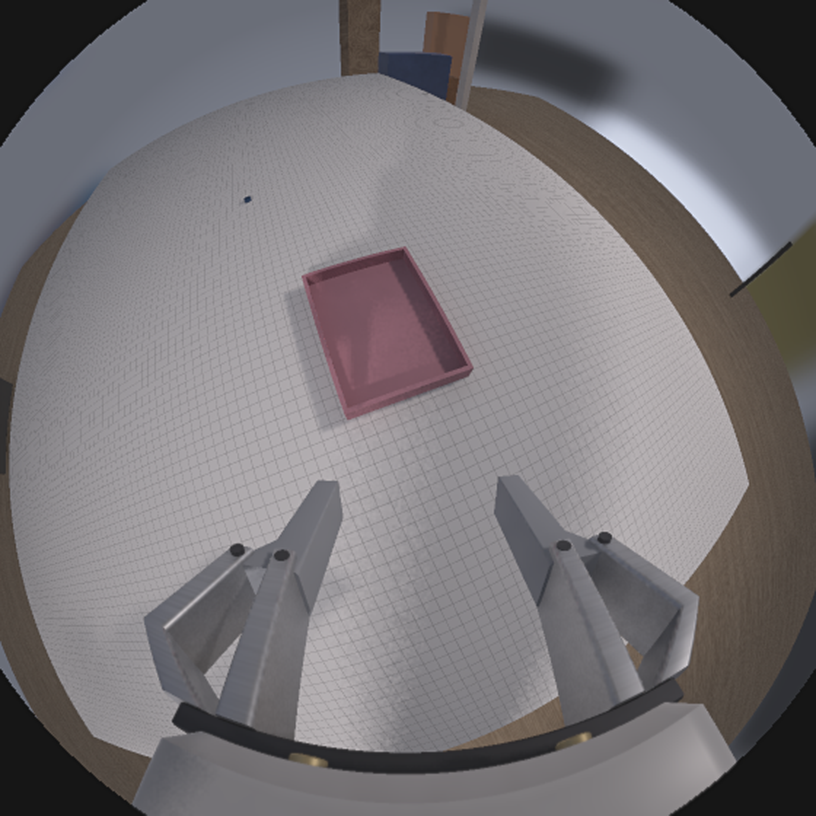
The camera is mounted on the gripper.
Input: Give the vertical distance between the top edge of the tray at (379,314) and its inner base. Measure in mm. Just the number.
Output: 12
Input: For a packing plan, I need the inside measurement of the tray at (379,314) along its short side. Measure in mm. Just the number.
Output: 89
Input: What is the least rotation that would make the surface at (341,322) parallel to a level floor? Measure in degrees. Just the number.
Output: 0
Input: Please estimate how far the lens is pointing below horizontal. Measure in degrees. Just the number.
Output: 72
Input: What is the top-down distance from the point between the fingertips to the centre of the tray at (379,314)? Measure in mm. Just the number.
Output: 135
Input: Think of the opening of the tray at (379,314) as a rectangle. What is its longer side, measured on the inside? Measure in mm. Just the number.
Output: 124
